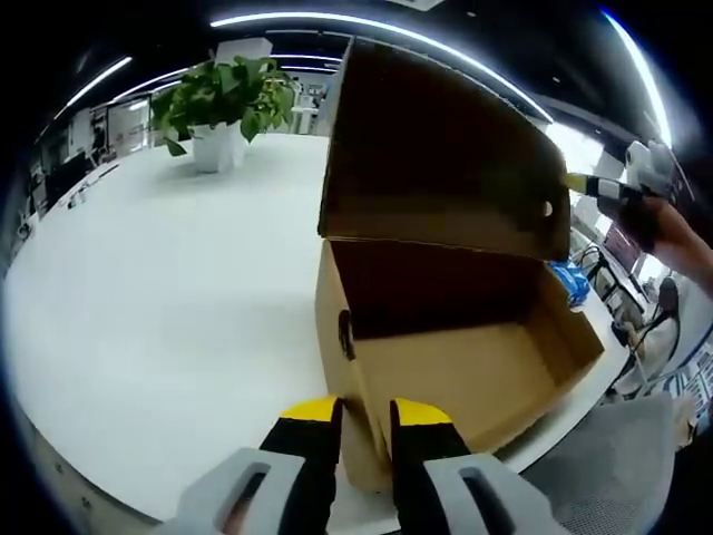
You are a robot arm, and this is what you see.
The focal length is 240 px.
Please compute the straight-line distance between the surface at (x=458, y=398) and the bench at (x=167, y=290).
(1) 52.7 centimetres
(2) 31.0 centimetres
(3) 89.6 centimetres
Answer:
(2)
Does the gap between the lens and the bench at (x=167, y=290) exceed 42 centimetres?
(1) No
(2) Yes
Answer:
(1)
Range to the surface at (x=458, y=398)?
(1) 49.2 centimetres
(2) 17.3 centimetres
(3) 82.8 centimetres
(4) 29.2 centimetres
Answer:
(2)
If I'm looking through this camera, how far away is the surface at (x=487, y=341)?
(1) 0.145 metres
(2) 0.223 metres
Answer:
(2)
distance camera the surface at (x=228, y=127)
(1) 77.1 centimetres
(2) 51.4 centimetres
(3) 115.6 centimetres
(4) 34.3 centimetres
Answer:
(4)
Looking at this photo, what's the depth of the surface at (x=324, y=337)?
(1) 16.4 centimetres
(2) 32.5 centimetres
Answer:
(1)
